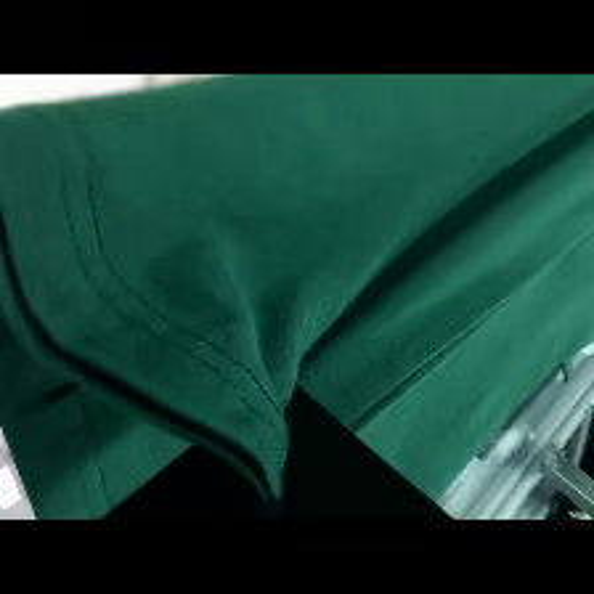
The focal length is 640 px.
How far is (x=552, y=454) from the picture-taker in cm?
66.0

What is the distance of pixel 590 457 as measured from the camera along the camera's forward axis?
0.790 metres

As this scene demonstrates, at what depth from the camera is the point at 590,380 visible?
2.417 ft

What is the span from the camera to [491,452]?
56.0cm

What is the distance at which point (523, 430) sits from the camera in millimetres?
610

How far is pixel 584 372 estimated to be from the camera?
28.19 inches

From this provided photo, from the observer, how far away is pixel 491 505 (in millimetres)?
608

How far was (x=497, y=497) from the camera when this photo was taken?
0.613 meters

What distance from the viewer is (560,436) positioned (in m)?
0.682
